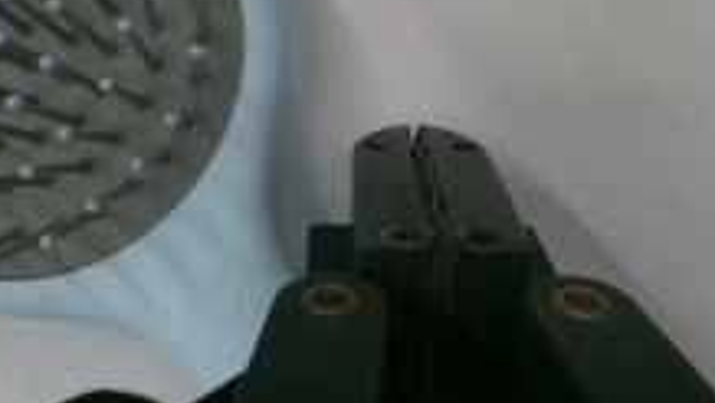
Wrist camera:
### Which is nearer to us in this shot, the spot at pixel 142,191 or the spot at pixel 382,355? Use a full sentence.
Looking at the spot at pixel 142,191 and the spot at pixel 382,355, what sits nearer the lens is the spot at pixel 382,355.

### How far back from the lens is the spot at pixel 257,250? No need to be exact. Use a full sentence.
The range from the camera to the spot at pixel 257,250 is 9 cm.

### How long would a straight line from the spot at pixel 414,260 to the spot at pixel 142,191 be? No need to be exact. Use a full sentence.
The real-world distance between the spot at pixel 414,260 and the spot at pixel 142,191 is approximately 4 cm.

